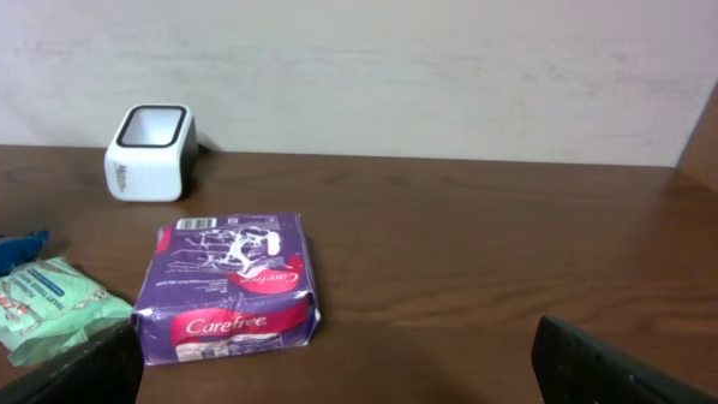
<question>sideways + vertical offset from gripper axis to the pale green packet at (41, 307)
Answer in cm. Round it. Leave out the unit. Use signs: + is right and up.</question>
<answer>-21, -11</answer>
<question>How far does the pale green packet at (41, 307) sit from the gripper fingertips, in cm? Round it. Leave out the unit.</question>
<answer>28</answer>
